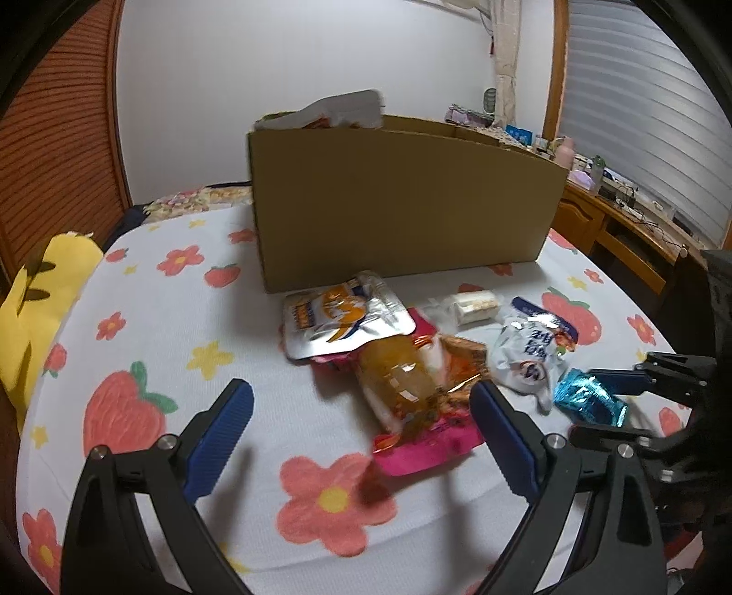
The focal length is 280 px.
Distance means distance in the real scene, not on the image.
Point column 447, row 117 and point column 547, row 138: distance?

0.84 m

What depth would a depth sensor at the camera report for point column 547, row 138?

1.38 m

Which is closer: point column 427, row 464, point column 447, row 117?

Point column 427, row 464

